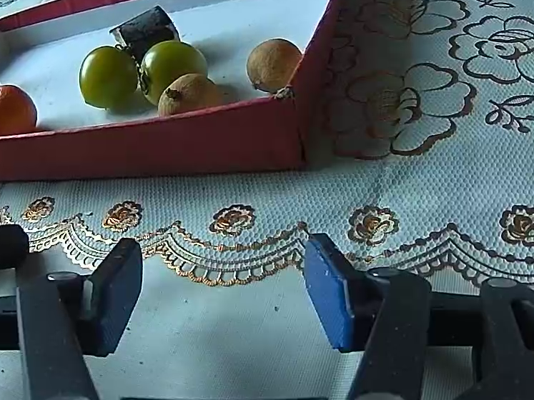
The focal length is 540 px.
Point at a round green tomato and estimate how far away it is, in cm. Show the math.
Pixel: (107, 77)
Edges: (109, 46), (109, 108)
Size in pixels = 108 - 46 = 62 px
Physical size ≈ 3.5 cm
Depth = focal length · physical size / size in pixels = 540 · 3.5 / 62 = 30.5 cm
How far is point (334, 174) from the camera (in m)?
0.199
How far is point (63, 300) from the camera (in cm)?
8.8
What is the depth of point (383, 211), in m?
0.177
